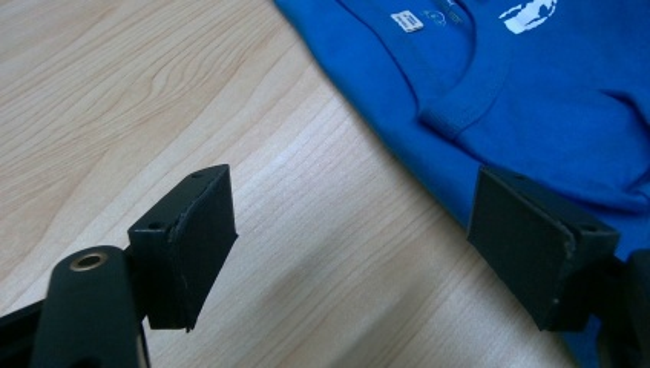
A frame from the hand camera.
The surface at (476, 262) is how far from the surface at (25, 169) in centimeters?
20.0 centimetres.
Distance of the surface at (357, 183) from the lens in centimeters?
14.2 centimetres.
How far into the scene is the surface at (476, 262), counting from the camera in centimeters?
12.5 centimetres.
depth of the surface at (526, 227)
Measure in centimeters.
7.6 centimetres.
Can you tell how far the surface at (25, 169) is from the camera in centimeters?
15.2 centimetres.
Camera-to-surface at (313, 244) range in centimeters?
13.1 centimetres.
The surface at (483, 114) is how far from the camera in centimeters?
13.4 centimetres.
